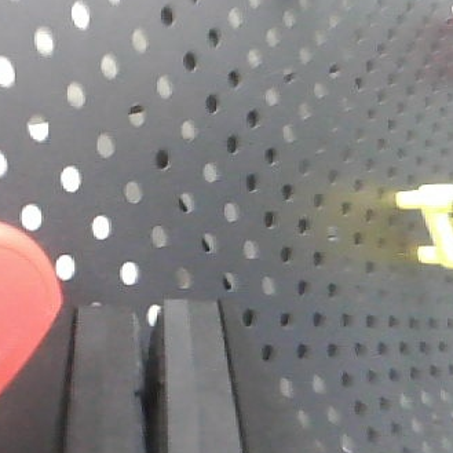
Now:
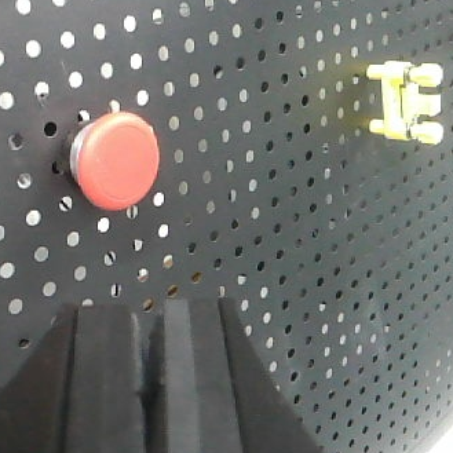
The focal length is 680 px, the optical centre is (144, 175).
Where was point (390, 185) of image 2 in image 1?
[451, 295]
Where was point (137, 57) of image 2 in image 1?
hidden
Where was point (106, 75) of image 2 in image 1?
hidden
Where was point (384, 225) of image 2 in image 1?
out of view
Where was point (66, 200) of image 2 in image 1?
out of view
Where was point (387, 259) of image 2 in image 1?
out of view
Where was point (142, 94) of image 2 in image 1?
hidden
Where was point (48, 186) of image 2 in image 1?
out of view
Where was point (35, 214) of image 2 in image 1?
out of view
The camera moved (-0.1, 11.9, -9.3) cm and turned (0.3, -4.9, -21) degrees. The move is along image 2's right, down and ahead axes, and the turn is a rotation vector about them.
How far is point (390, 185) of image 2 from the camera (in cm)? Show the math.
In image 1: (451, 295)
Lens distortion: small
With the camera's turn undone = (451, 295) rotated by (-0.3, 4.9, 21) degrees = (455, 421)
Disparity in y = 421 - 185 = 236 px
Pixels from centre = 421 - 175 = 246 px
Depth = (focal length × move down - pixels from centre × move ahead) / disparity = (680 × 11.9 - 246 × (-9.3)) / 236 = (8092 - (-2287.8)) / 236 = 10379.8 / 236 = 44.0 cm
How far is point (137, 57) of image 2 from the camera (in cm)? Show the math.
In image 1: hidden, so can't triangulate
Estimated depth ≈ 29.7 cm
